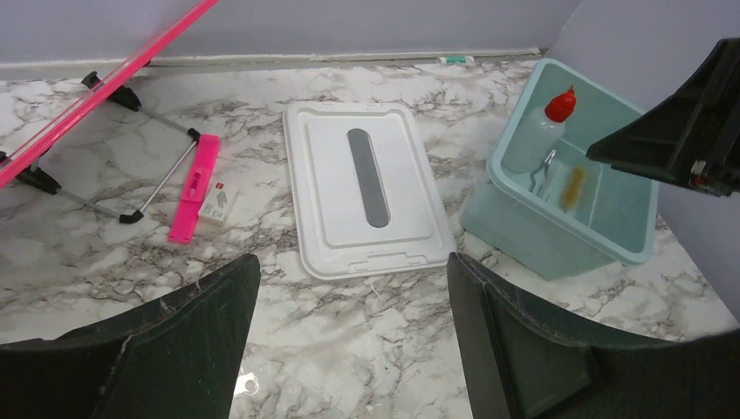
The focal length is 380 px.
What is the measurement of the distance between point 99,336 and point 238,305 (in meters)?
0.054

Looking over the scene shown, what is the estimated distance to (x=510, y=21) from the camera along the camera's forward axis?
772mm

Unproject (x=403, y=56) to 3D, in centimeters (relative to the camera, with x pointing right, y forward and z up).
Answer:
(5.8, 72.8, 30.5)

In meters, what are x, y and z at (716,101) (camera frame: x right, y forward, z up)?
(0.246, 0.268, 0.081)

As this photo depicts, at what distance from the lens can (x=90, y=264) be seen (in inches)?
16.29

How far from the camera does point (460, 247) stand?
0.544 metres

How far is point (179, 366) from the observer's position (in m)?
0.084

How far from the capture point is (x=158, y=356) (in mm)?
75

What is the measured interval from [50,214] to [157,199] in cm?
11.1

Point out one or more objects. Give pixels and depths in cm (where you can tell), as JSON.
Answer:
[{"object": "teal plastic tub", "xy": [540, 250], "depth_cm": 49.8}, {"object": "grey-veined marble table", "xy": [367, 367], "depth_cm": 43.3}, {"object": "pink-and-metal folding rack", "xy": [194, 188], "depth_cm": 47.4}, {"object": "thin metal wire clamp", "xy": [543, 170]}, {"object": "red nozzle", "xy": [561, 106], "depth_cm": 53.4}, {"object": "tan-bristled brush", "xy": [572, 186], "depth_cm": 64.4}]

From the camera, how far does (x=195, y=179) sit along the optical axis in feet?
1.572

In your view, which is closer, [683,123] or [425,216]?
[683,123]

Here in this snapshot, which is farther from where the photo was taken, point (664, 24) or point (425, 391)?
point (664, 24)

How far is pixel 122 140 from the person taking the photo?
0.495 m

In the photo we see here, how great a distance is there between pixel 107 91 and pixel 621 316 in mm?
666

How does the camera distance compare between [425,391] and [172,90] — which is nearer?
[425,391]

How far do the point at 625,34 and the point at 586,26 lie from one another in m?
0.093

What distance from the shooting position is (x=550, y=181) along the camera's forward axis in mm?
649
